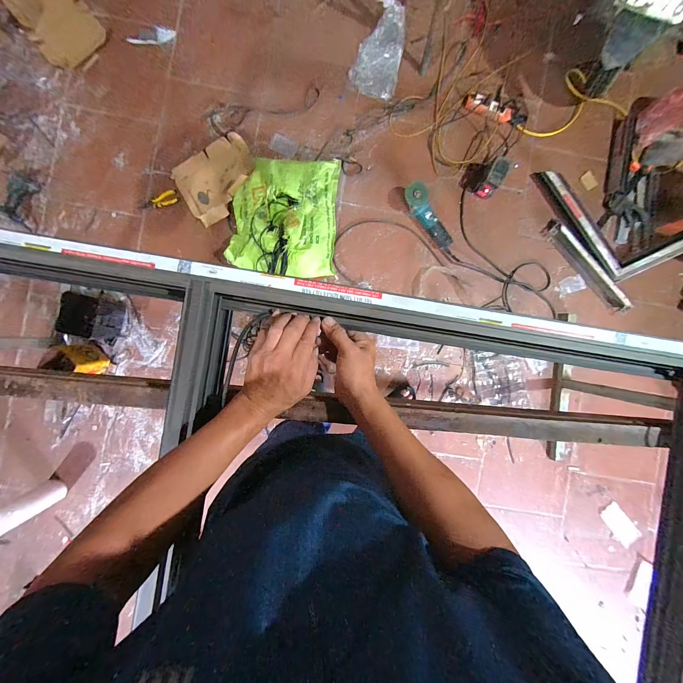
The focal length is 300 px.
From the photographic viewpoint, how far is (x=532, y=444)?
1.317 metres

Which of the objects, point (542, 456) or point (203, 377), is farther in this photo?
point (542, 456)

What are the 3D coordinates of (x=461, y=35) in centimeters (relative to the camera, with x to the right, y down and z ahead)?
(51.0, -129.7, 128.5)

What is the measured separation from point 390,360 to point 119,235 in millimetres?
1254

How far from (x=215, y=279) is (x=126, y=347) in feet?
3.687

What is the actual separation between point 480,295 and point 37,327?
6.083 ft

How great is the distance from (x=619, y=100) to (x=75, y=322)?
242.3 centimetres

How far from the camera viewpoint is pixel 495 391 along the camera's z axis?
131.2cm

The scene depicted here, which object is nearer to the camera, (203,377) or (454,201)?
(203,377)

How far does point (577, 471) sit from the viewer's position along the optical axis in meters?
1.365

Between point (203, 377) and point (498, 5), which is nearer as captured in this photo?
point (203, 377)

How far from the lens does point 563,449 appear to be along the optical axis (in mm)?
1312

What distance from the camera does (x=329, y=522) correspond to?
11.57 inches

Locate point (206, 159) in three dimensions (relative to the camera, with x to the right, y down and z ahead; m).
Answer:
(-0.563, -0.760, 1.265)

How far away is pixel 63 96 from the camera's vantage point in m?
1.239

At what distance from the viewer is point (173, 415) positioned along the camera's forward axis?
0.401 meters

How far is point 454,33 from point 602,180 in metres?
0.885

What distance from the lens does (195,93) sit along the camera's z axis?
1.291 m

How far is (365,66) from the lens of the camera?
1.284 m

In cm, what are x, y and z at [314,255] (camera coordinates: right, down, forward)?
(-10.7, -34.8, 122.1)

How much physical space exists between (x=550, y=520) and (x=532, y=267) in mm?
1117
